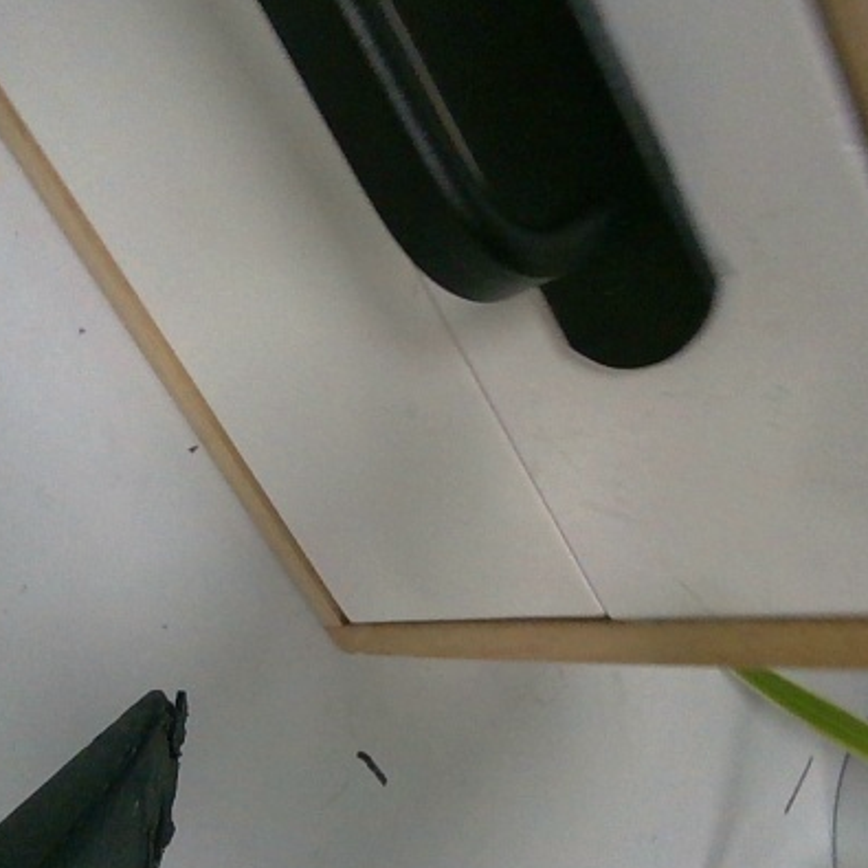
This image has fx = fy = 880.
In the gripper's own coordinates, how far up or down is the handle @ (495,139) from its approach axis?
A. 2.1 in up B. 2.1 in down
A
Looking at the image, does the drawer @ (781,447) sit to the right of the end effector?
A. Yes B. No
A
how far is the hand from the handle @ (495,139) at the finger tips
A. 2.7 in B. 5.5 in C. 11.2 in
A
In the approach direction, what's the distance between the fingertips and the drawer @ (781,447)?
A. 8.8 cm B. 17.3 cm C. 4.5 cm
C
